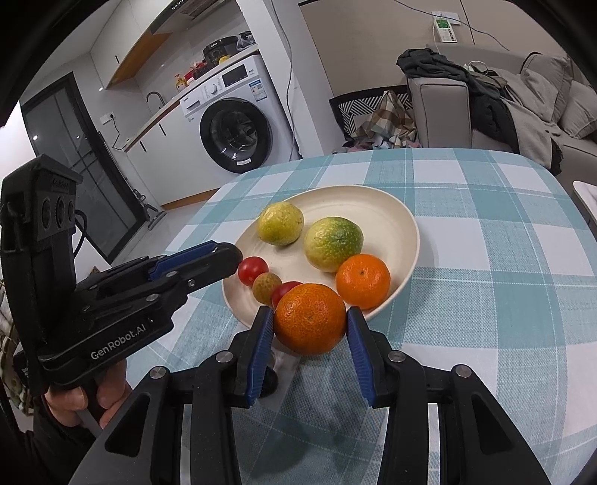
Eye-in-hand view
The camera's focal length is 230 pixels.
Relative to the camera, the small brownish fruit at (266, 287) sits at a depth of 19.6cm.
For the spot at (446, 256) versus the spot at (134, 142), closer to the camera is the spot at (446, 256).
Measured point to point, the spot at (446, 256) and the small brownish fruit at (266, 287) are 16.5cm apart.
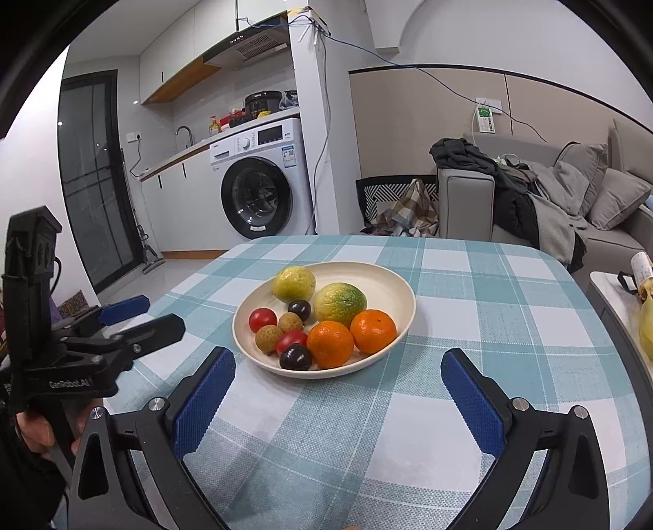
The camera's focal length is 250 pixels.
Relative to the camera, the washing machine at (261, 196) sits at a depth of 149.0cm.
For the spot at (226, 483) versus the cream plate at (388, 279), closer to the camera is the spot at (226, 483).
Measured point to point, the washing machine at (261, 196) and the cream plate at (388, 279) are 142.1cm apart.
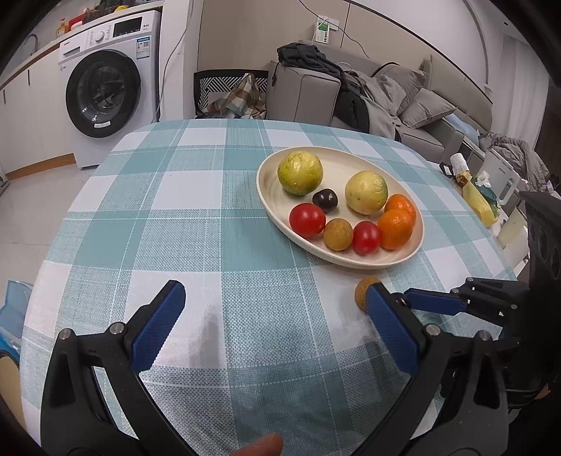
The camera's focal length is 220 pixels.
Relative to the camera, the chair at (228, 91) sits at a depth of 130.0cm.
For the grey sofa at (420, 139) versus the round table at (175, 210), closer to the camera is the round table.
Measured point to point, the grey sofa at (420, 139) and the spot at (276, 277) are 134.7cm apart.
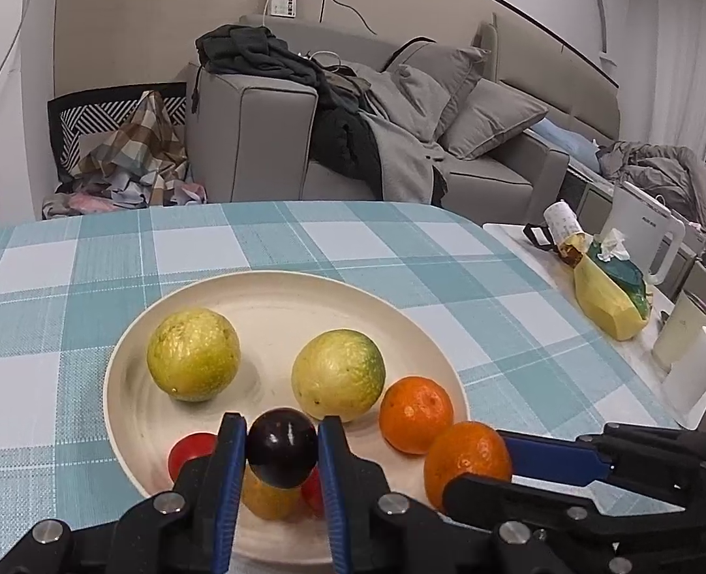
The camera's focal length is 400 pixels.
Relative to the camera, the spot at (324, 323) sits at a depth of 27.5cm.
For the spot at (601, 390) versus the dark plum at (282, 447), closer to the camera is the dark plum at (282, 447).
Measured point to point, the spot at (145, 255) and the dark plum at (282, 447) are 26.3cm apart.
